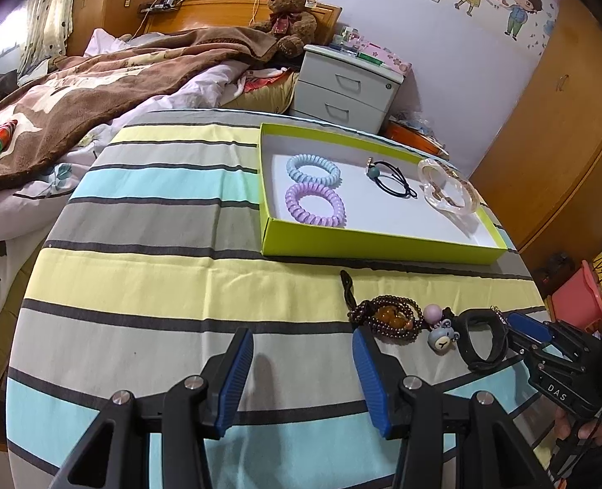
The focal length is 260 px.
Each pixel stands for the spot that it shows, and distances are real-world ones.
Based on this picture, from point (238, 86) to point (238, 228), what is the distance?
0.761 meters

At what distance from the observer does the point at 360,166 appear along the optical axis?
0.965ft

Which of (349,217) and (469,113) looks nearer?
(349,217)

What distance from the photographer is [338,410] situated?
119 millimetres

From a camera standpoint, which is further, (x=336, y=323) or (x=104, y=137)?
(x=104, y=137)

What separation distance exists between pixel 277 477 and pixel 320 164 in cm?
26.8

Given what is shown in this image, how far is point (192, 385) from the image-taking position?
7.2cm

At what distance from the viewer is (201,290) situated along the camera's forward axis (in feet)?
0.479

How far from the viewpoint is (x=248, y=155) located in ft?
0.824

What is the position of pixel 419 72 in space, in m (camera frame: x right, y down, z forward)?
(0.618, -0.931, 1.031)

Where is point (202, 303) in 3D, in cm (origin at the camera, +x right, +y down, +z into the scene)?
(-5.9, 3.4, 14.1)

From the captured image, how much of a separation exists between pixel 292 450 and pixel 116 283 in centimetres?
14.3

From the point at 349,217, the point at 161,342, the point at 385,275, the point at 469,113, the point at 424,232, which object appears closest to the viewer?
the point at 161,342

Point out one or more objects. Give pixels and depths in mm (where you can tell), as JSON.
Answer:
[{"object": "grey nightstand", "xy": [347, 93], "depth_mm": 876}, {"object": "bear-charm tie", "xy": [442, 339]}, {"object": "brown blanket", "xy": [97, 97]}, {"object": "brown bead bracelet", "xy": [389, 316]}, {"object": "black hair tie", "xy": [391, 178]}, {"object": "black band", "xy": [483, 341]}]

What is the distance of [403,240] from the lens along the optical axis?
0.180 m

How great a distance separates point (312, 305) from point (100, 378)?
139mm

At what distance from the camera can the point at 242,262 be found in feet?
0.546

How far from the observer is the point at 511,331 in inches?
6.57
